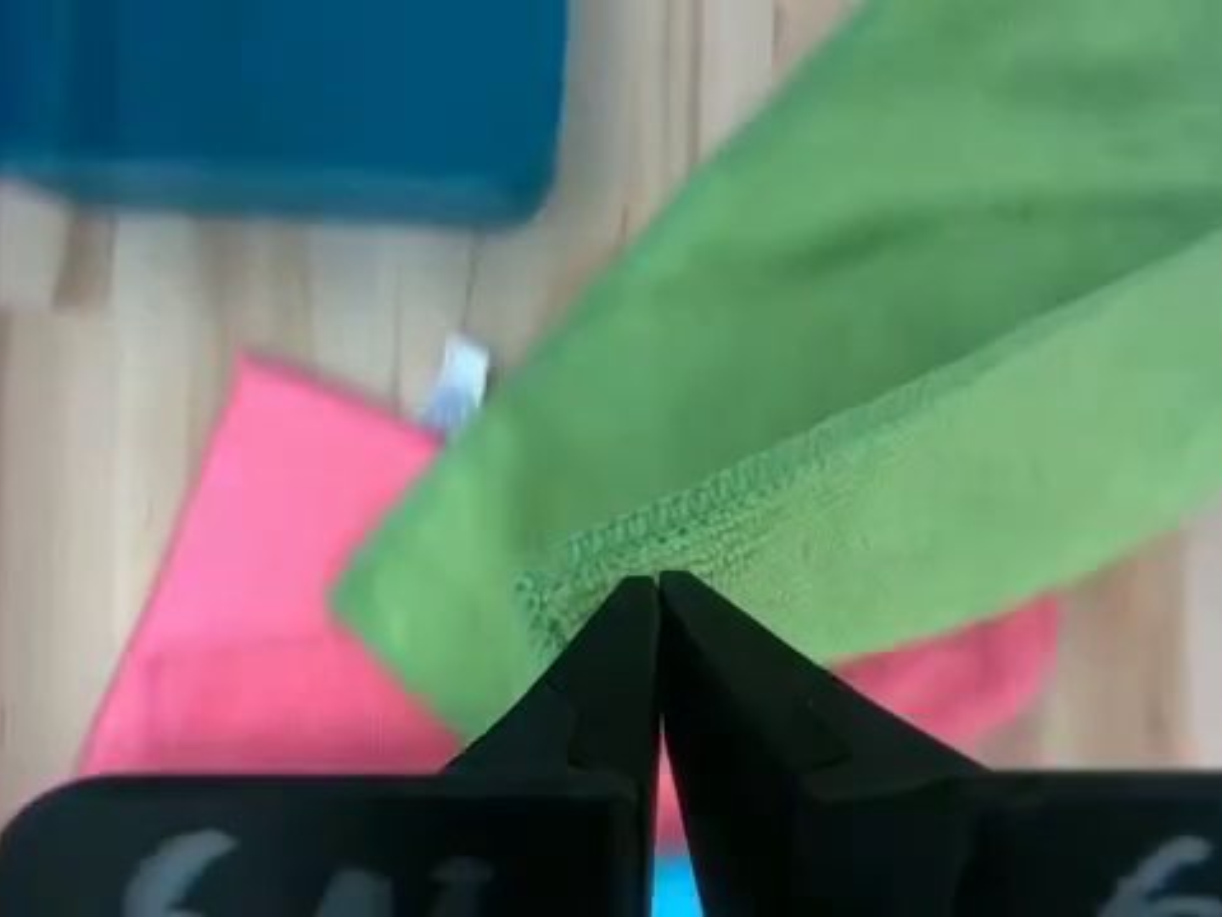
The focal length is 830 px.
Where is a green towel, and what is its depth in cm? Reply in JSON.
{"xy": [989, 309], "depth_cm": 26.6}
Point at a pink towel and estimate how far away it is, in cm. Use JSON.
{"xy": [253, 691], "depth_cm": 26.2}
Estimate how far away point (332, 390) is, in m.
0.27
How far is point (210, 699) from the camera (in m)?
0.26
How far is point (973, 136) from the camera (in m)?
0.27
